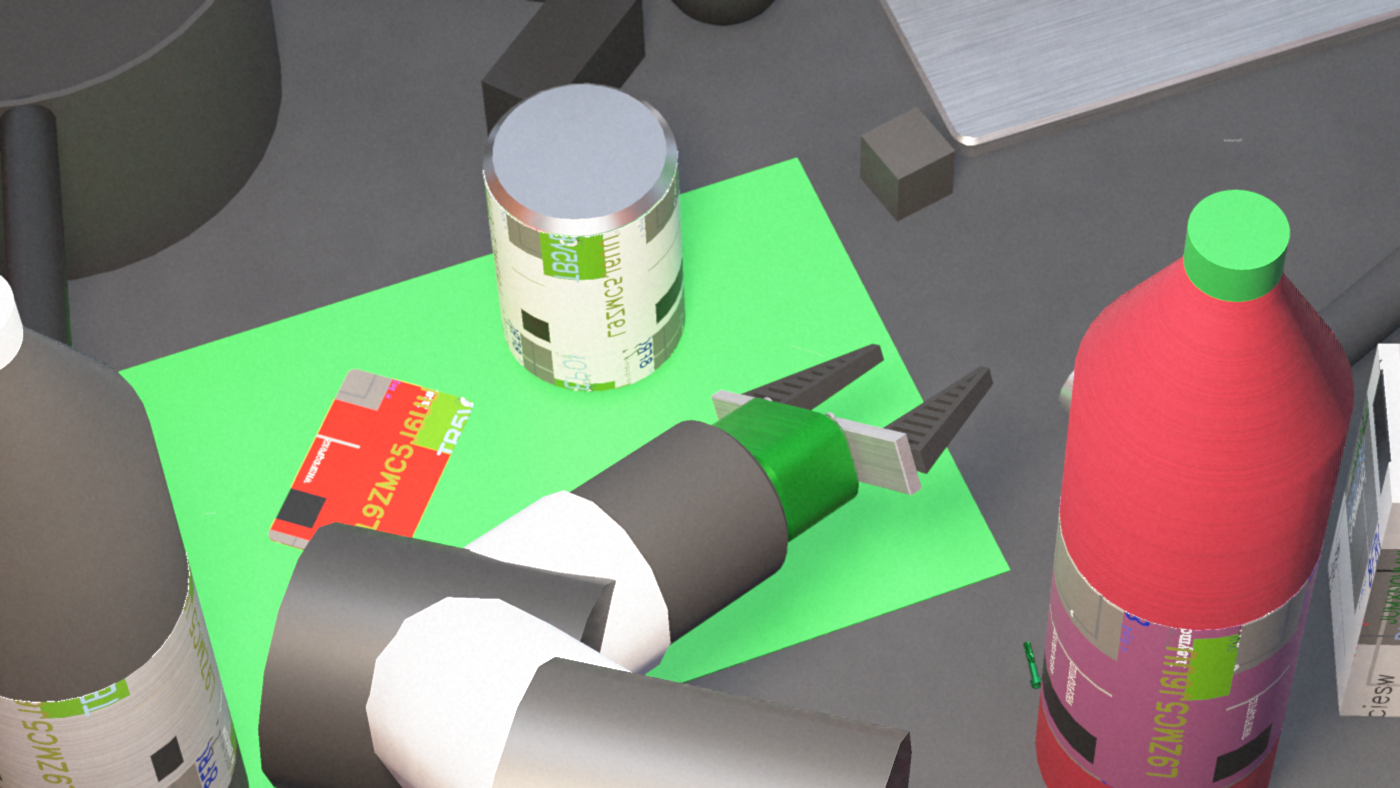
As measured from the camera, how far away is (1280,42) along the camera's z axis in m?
1.46

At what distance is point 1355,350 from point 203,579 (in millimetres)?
459

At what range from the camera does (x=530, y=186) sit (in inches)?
51.10

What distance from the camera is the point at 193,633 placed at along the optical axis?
3.799ft

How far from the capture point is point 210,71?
1374 mm

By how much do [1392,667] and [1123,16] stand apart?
1.133ft

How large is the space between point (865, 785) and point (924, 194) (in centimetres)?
57.4

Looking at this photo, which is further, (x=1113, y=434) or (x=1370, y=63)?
(x=1370, y=63)

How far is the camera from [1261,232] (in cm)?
102.4

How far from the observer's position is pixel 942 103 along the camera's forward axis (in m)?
1.45

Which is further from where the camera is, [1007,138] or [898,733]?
[1007,138]

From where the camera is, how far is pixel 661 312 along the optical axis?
4.434ft

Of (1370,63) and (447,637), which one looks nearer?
(447,637)

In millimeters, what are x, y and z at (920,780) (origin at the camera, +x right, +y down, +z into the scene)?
(81, 143, 1273)

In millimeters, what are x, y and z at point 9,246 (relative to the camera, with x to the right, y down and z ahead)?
(-254, -54, 1270)

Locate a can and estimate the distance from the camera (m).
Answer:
[586,236], 1.290 m

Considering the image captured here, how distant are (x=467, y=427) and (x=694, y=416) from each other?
0.296 feet

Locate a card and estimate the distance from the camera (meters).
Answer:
(373, 459), 1.361 meters

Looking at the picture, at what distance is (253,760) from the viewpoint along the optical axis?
1285 mm
